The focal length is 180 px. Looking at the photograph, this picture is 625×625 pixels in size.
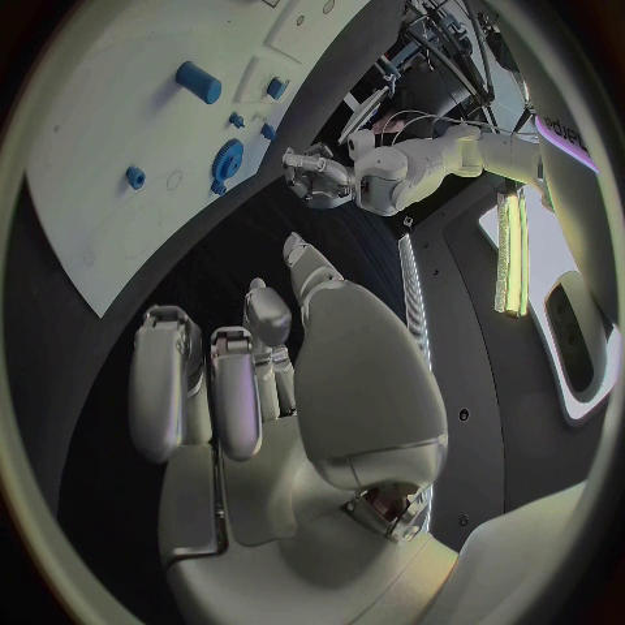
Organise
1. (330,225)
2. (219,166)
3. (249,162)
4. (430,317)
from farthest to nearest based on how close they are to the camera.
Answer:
(430,317)
(330,225)
(249,162)
(219,166)

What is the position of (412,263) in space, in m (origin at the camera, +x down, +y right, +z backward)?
(-0.557, 1.468, -2.198)

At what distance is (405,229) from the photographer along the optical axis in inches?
106.57

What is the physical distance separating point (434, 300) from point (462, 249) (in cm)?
72.8

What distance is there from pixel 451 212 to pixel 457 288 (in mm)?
1340

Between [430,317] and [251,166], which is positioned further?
[430,317]

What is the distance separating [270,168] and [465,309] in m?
1.855

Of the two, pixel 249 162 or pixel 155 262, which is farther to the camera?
pixel 249 162

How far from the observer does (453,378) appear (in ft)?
3.623

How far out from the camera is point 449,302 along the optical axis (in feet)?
4.811

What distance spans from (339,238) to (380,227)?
1.399 meters

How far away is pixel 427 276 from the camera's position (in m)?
1.864

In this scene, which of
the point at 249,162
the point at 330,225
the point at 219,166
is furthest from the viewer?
the point at 330,225

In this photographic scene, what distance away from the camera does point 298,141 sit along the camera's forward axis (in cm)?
46.9

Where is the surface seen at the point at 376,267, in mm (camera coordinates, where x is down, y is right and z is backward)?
(-364, 689, -1666)

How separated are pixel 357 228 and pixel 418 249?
126.6 centimetres

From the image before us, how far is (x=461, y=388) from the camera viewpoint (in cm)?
101.6

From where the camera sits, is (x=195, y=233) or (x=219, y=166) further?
(x=195, y=233)

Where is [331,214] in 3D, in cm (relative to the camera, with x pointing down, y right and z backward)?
(-65.2, 19.0, -135.8)

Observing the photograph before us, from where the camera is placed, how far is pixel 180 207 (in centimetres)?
19.4

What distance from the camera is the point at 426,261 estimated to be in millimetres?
2005

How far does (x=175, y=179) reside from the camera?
14.9 centimetres

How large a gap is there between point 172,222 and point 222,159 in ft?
0.331
